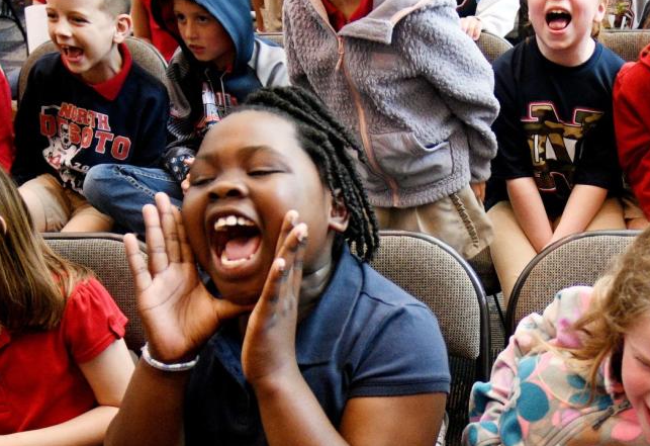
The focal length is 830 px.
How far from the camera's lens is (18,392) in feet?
4.42

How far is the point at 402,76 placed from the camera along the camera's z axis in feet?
6.04

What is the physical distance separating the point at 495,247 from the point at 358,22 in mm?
636

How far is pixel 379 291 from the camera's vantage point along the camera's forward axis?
114cm

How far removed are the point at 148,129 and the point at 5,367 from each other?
96 centimetres

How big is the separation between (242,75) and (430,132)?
584 mm

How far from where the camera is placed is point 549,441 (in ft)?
3.77

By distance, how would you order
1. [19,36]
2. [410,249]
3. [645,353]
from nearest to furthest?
1. [645,353]
2. [410,249]
3. [19,36]

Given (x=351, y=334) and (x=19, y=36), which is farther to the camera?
(x=19, y=36)

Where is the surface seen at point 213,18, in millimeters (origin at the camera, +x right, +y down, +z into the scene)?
(-280, -514, 2057)

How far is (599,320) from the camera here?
112 cm

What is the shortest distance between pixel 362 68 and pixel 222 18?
0.42m

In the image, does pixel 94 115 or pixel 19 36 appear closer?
pixel 94 115

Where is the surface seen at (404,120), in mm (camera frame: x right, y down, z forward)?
(176, -228, 1853)

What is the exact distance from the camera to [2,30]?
512 centimetres

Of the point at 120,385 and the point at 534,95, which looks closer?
the point at 120,385

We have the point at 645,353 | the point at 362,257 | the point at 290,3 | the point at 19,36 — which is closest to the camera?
the point at 645,353

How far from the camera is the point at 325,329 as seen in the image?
3.54ft

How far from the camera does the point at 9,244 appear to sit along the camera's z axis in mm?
1310

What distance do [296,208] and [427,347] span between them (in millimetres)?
260

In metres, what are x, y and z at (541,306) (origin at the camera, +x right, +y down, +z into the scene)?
(0.36, 0.14, 1.43)

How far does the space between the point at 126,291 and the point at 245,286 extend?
63cm

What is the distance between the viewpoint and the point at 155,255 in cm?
101
